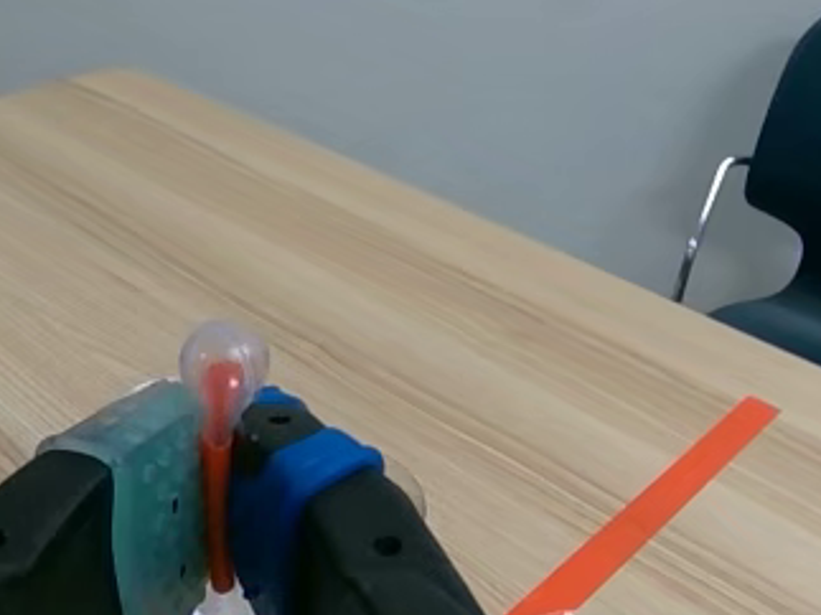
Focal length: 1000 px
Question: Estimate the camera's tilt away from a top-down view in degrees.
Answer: 59

